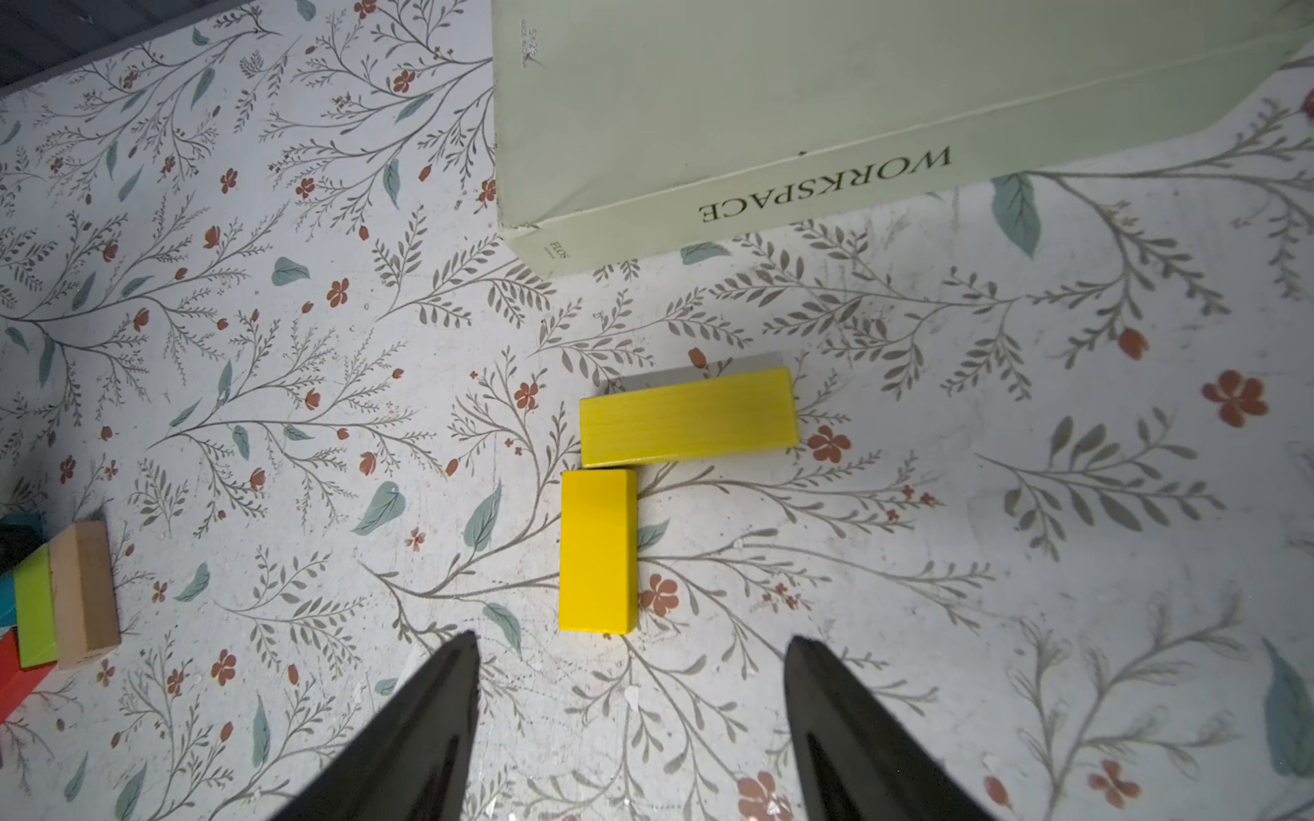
Prompt: Which direction, right or left, would a robot push the longer yellow block near (732, 414) to get it to the plain tan block near (93, 588)?
Response: left

Prompt: Is the longer yellow block near (732, 414) too wide for the fingers, given they open to 0.07 m?
Response: no

Prompt: If the longer yellow block near (732, 414) stays put, does the plain tan block near (93, 588) need a nudge closer to the camera or farther from the camera to meet it?
Response: closer

Prompt: Image-space vertical direction needed to move the longer yellow block near (732, 414) onto the plain tan block near (93, 588): up or down?
Response: down

